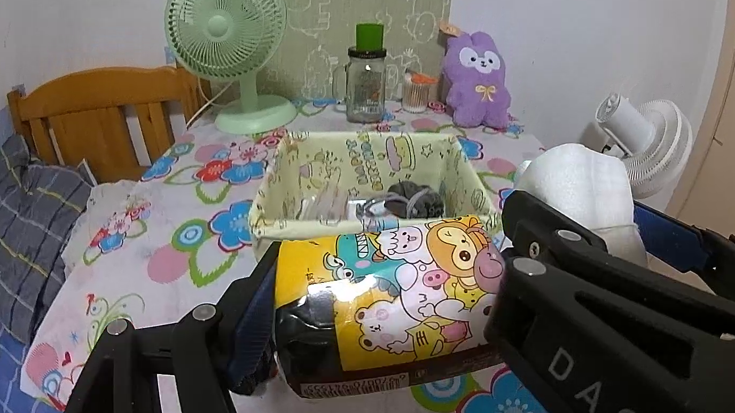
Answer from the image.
Which would a lidar pulse from the camera bounce back from sooner: the purple plush rabbit or the yellow cartoon-print tissue pack?
the yellow cartoon-print tissue pack

Treated as a south-up map, would the purple plush rabbit lie to the north of the yellow cartoon-print tissue pack?
no

Turned a quarter turn counterclockwise, would the green fan sit above the yellow cartoon-print tissue pack in the picture?
no

Tearing strips off a print of this image starting at its bottom, which of the yellow cartoon-print tissue pack or the green lid is torn away first?
the yellow cartoon-print tissue pack

If the green lid and the green fan were packed into a tray keeping their left-to-right order from the photo, which end would the green lid go in, right or left?
right

